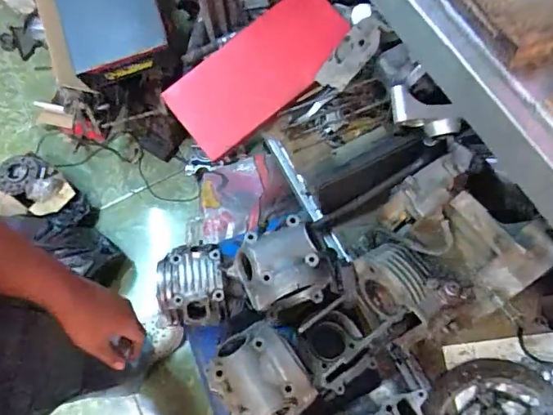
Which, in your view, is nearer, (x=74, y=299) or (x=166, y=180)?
(x=74, y=299)

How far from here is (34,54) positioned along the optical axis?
1.606 metres

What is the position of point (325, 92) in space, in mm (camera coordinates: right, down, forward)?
(88, -204, 824)

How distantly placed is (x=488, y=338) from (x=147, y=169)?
1102 mm

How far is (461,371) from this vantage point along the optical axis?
0.717 metres

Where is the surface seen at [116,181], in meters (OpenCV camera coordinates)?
(-0.487, -0.078, 1.411)

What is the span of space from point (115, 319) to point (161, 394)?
75.5cm

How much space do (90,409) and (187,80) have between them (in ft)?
2.833

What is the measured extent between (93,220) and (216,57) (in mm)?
662

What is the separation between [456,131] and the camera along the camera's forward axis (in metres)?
0.652

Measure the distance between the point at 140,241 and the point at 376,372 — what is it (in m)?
0.903

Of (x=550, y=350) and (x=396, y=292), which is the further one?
(x=550, y=350)

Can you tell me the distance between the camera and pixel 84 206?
4.362 feet

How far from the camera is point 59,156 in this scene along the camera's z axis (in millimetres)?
1437

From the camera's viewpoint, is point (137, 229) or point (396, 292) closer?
point (396, 292)

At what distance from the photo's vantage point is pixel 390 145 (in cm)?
78.0

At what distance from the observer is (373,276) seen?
60.3cm

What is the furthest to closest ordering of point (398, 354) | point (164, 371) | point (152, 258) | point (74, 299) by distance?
1. point (152, 258)
2. point (164, 371)
3. point (398, 354)
4. point (74, 299)

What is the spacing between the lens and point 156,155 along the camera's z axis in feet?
4.746

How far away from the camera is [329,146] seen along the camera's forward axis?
86.4 centimetres

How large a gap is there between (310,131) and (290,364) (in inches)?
17.48

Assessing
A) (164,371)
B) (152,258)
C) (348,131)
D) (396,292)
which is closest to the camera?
(396,292)

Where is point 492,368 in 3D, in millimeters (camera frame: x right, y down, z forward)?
(334, 250, 717)
